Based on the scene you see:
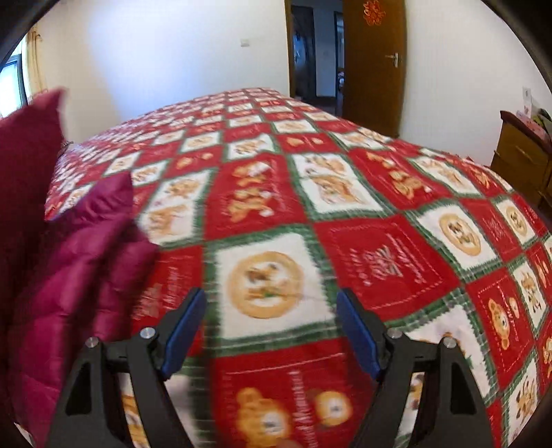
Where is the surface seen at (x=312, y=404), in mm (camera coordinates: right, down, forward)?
(24, 93, 87)

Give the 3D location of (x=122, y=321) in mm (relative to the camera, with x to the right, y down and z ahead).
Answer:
(-109, 64, 119)

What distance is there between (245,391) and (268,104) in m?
0.70

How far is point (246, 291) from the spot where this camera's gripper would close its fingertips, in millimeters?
23

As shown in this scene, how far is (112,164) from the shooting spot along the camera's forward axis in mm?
377

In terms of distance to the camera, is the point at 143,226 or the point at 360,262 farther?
the point at 143,226

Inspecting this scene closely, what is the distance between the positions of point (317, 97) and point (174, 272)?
437.4 cm

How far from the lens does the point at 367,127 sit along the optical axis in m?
2.05

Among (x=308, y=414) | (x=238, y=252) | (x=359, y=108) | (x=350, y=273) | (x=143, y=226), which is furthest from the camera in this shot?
(x=359, y=108)

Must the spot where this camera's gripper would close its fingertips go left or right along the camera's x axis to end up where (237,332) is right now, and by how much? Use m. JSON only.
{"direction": "left", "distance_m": 0.022}

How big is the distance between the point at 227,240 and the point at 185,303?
9.3cm

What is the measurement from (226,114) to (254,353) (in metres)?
0.62

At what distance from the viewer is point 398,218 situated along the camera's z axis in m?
0.18

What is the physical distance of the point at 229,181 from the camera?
250 millimetres

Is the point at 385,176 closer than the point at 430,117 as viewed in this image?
Yes

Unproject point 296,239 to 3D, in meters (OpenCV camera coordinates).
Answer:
(0.022, 0.004, 0.171)

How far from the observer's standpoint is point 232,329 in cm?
12.5

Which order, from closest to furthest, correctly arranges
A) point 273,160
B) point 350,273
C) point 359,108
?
point 350,273 < point 273,160 < point 359,108

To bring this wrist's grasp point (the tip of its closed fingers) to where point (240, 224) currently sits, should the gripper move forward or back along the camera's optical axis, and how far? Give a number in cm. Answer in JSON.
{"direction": "forward", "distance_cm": 6.3}

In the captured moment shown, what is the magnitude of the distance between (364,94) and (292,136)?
232.3cm

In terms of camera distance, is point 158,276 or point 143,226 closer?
point 158,276

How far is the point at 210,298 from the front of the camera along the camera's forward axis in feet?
0.47

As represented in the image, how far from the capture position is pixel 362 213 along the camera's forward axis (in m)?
0.19

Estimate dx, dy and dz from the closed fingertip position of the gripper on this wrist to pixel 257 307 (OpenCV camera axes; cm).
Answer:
(-0.9, 1.1, 0.5)

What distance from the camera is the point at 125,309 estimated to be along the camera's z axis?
12.9cm

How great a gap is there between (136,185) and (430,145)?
208.6 centimetres

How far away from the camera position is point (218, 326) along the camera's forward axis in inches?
5.00
